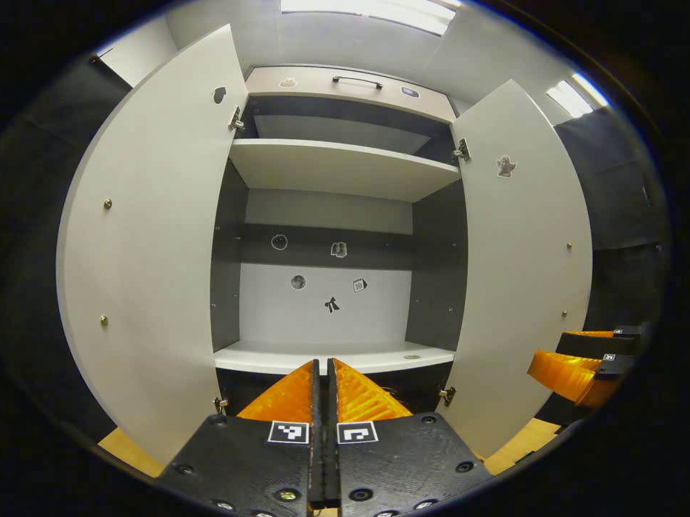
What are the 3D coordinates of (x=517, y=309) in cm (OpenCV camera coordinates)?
(22.5, 7.3, 22.8)

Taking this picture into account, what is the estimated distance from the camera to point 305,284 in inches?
20.02

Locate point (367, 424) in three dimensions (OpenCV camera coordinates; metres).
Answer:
(0.010, 0.069, 0.063)

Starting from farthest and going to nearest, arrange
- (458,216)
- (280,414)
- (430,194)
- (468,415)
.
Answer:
(430,194)
(458,216)
(468,415)
(280,414)

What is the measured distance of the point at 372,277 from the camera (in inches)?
21.30

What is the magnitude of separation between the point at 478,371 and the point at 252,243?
52.3 cm

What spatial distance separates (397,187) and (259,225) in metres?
0.316

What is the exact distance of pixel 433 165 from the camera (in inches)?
12.99

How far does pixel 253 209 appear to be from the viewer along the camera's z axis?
484 millimetres

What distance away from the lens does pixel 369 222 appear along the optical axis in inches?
21.45

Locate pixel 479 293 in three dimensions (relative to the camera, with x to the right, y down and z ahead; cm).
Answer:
(20.9, 5.9, 30.8)

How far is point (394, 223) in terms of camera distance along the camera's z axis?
556 millimetres

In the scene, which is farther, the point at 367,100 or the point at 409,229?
the point at 409,229

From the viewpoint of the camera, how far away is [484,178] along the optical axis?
11.47 inches

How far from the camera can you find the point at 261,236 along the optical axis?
0.487m

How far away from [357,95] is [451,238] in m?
0.328

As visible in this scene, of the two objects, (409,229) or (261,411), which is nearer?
(261,411)

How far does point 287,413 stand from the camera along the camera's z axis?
0.253 ft

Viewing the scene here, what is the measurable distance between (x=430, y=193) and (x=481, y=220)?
0.606 ft

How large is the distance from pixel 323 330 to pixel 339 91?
1.800ft

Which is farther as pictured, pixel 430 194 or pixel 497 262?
pixel 430 194

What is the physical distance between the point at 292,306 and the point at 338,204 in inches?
11.48

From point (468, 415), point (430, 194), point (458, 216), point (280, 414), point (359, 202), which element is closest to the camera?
point (280, 414)
